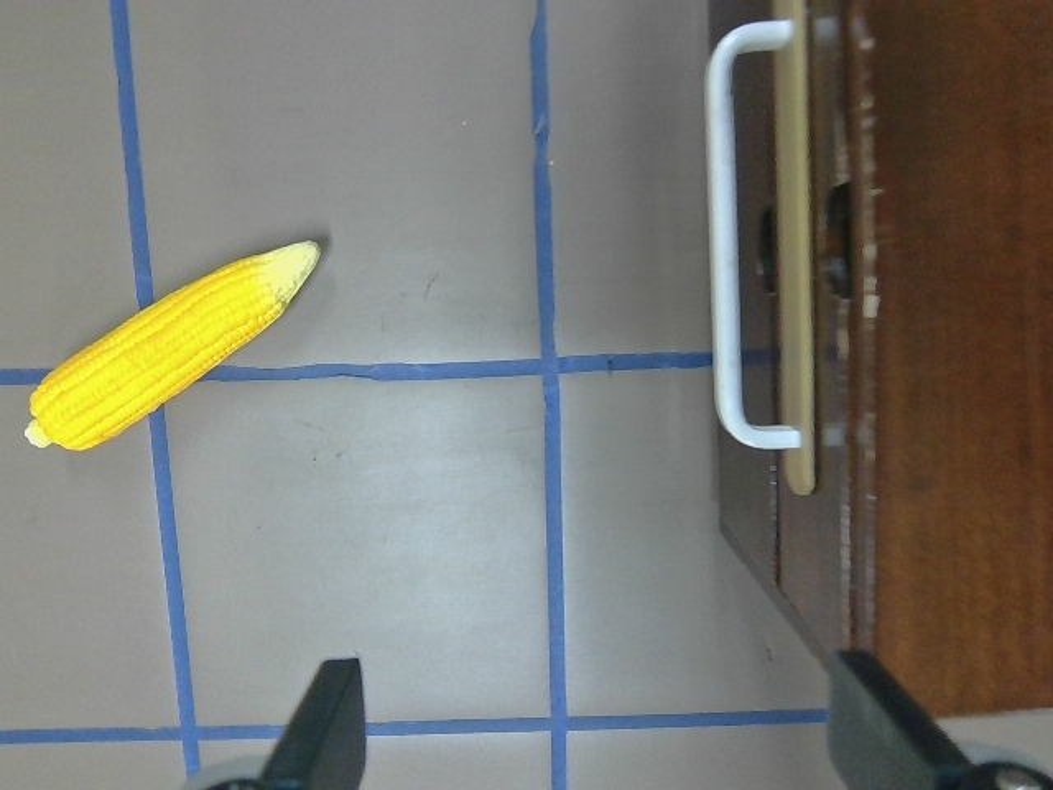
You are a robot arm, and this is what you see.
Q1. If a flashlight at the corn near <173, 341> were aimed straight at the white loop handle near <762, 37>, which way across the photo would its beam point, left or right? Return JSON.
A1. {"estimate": "right"}

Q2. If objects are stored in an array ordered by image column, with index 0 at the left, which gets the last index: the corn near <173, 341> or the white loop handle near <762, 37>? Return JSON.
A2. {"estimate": "the white loop handle"}

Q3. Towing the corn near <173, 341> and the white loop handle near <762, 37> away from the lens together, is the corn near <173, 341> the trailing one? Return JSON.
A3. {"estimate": "no"}

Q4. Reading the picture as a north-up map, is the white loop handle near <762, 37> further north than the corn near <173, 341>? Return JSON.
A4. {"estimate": "yes"}

